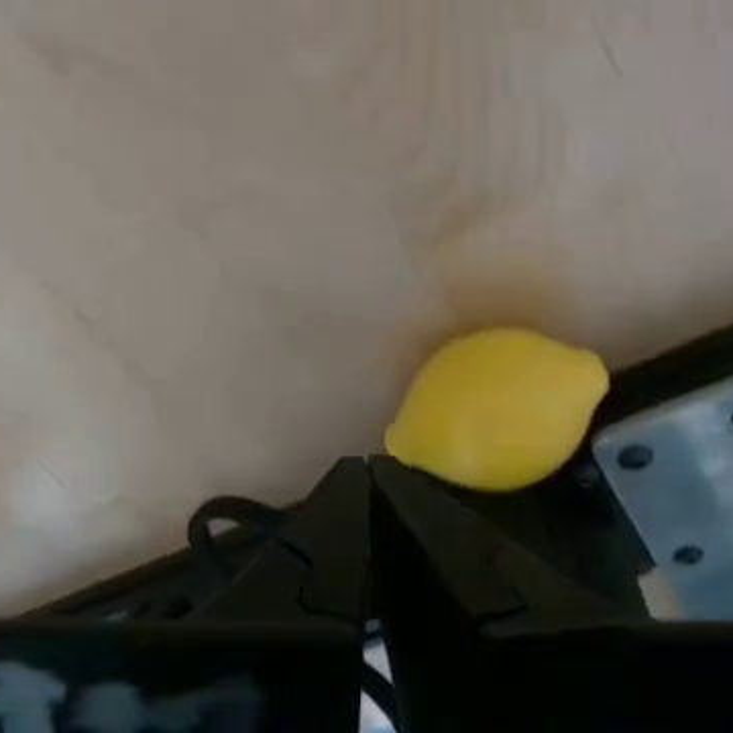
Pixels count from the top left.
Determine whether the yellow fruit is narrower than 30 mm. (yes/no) no
